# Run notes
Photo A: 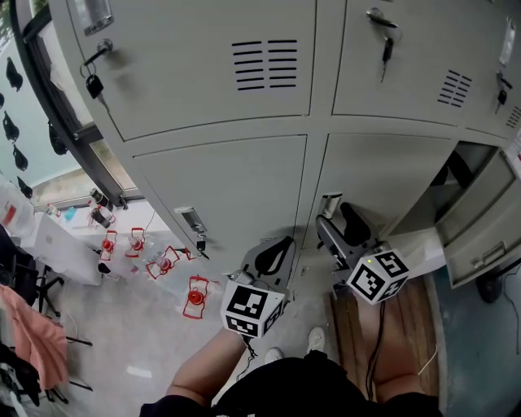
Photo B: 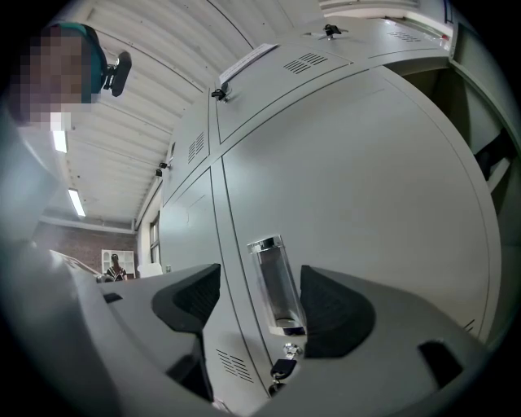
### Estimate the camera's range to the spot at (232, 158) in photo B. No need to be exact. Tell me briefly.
About 175 mm from the camera.

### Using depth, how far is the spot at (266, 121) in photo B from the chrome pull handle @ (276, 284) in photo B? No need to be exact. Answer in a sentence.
I'd say 199 mm.

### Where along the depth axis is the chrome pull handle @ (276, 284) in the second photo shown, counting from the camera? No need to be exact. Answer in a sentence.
The camera is 102 mm from the chrome pull handle @ (276, 284) in the second photo shown.

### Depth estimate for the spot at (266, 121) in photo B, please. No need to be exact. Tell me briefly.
Maybe 153 mm.

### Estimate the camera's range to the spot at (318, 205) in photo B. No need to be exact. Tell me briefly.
98 mm.

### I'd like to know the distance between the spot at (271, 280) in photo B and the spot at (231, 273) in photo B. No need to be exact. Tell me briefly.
Roughly 56 mm.

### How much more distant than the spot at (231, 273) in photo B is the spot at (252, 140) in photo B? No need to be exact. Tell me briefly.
24 mm.

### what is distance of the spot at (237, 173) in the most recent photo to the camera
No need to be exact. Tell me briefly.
Approximately 162 mm.

